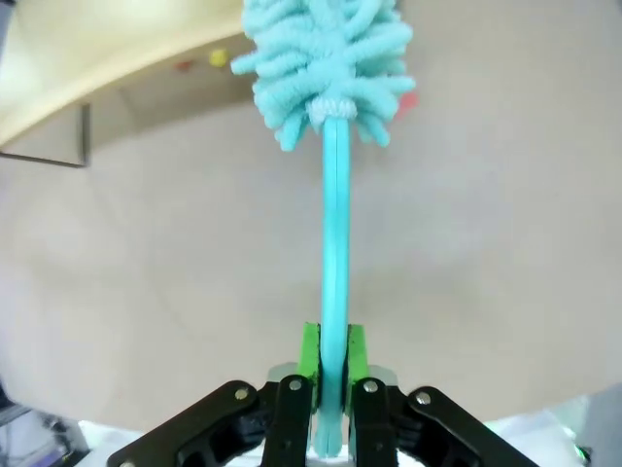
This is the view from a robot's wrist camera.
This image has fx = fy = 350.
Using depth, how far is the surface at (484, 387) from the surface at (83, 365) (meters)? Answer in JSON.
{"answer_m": 0.555}
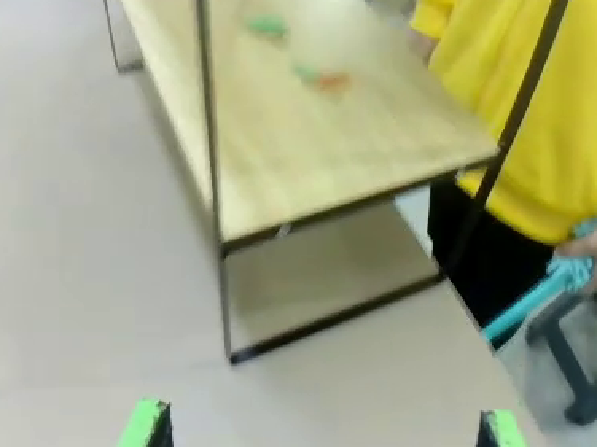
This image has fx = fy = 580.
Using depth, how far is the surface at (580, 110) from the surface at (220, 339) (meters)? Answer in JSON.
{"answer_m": 0.427}
